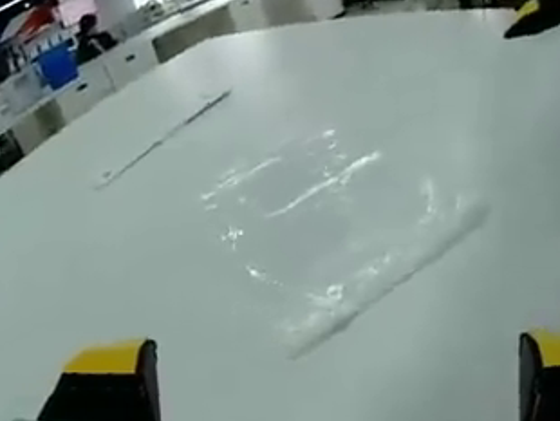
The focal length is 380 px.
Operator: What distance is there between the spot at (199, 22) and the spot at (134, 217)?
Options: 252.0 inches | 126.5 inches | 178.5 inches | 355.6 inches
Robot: 126.5 inches
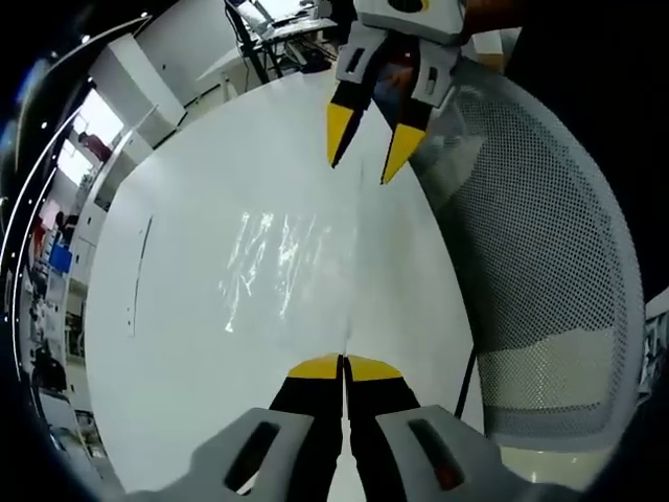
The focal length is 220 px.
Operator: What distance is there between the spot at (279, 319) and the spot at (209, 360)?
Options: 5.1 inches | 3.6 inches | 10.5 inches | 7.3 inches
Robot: 5.1 inches
